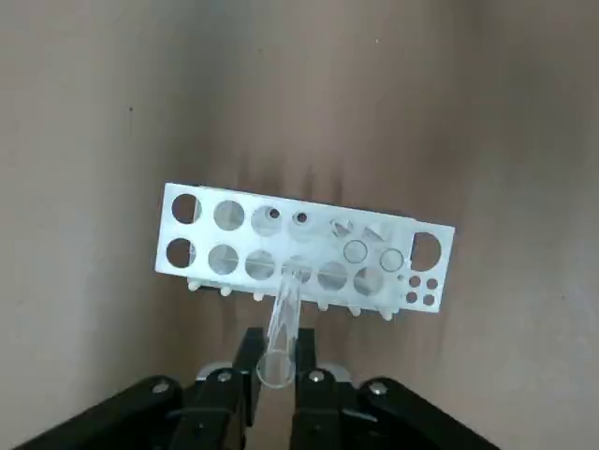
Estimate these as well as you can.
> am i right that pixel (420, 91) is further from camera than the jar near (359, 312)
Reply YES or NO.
not in the image
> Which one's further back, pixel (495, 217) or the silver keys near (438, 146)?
no silver keys in this image
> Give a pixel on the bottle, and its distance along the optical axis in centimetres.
not in the image
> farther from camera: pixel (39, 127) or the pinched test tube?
pixel (39, 127)
